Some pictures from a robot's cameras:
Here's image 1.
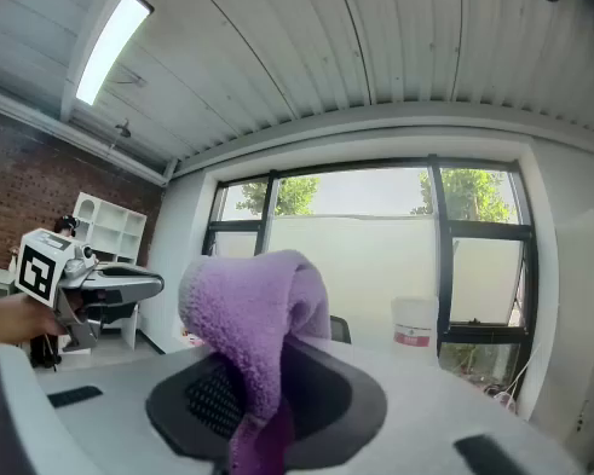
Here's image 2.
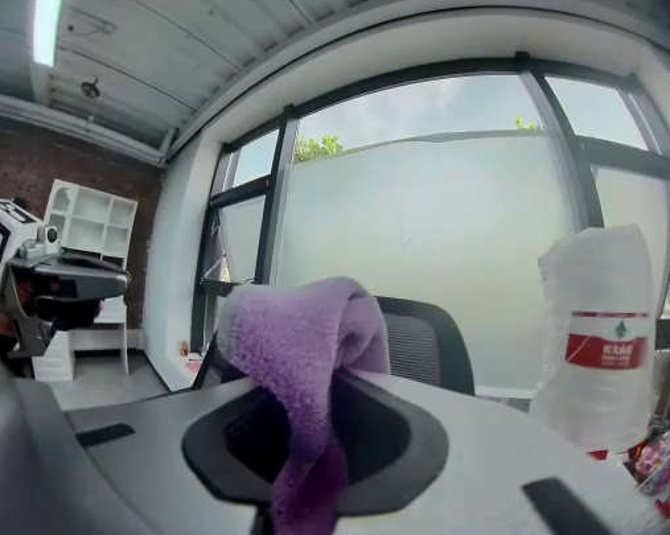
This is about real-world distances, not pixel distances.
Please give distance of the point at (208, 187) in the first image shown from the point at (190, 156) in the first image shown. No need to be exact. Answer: Around 2 ft
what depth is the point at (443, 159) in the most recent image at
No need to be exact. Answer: Around 3 ft
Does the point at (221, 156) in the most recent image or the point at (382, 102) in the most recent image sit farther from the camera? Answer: The point at (221, 156) in the most recent image
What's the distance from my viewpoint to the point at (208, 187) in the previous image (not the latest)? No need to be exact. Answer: Around 8 ft
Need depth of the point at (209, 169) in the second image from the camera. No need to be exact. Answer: Around 6 ft
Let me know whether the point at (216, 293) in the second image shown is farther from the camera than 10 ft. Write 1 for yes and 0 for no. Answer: 0
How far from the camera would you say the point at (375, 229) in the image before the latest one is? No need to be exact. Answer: Around 5 ft
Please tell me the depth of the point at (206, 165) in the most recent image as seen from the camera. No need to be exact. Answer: Around 6 ft
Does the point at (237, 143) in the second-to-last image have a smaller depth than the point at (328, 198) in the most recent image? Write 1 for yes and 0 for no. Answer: 0
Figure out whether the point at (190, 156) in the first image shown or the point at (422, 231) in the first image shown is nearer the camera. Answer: The point at (422, 231) in the first image shown
